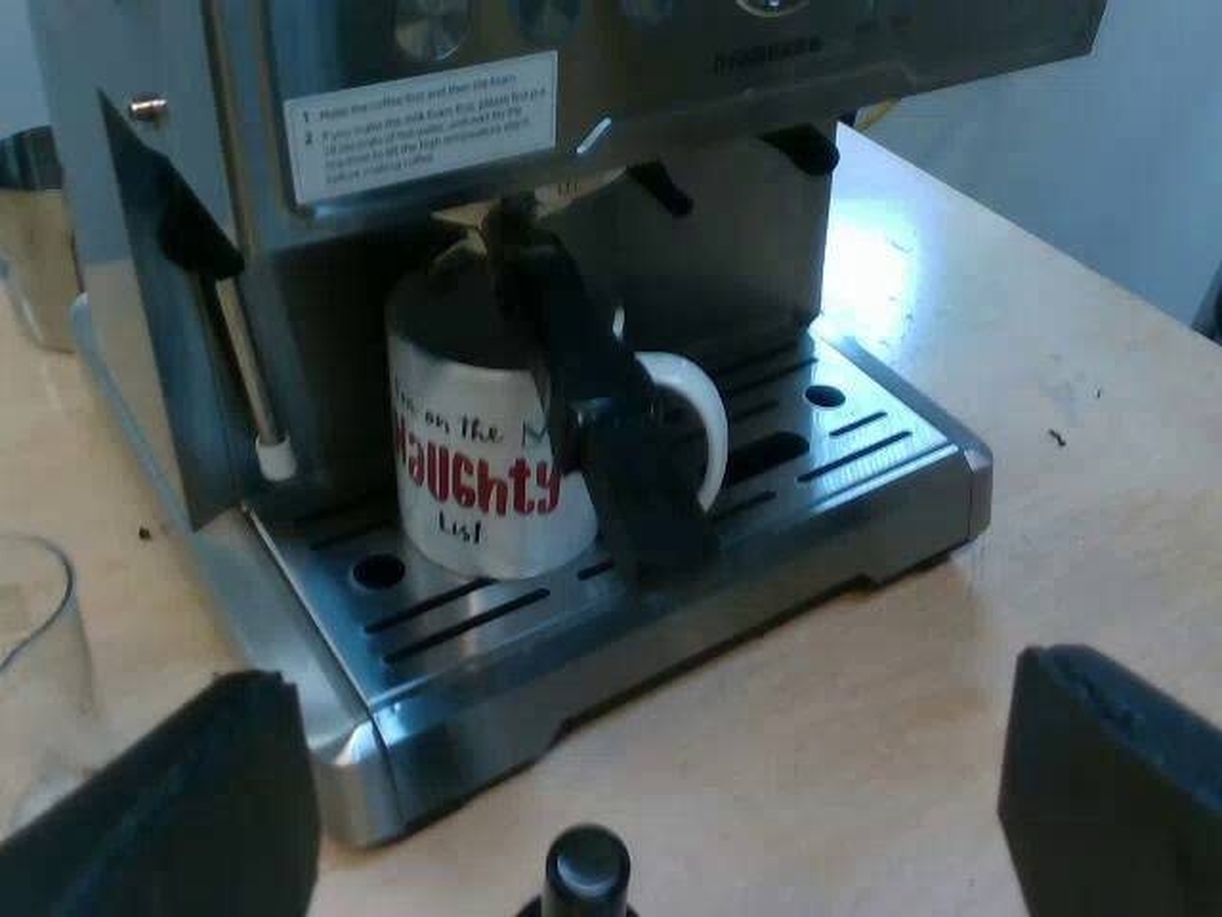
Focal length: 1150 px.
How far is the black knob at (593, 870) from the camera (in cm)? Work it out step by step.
Physical span ≈ 2.5 cm
Endpoints: (545, 870), (631, 870)
Span in pixels = 631 − 545 = 86 px
Distance from the camera = focal length × physical span / span in pixels = 1150 × 2.5 / 86 = 33.4 cm
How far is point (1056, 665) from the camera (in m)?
0.11
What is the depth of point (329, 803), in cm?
38.1
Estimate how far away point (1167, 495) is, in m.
0.58
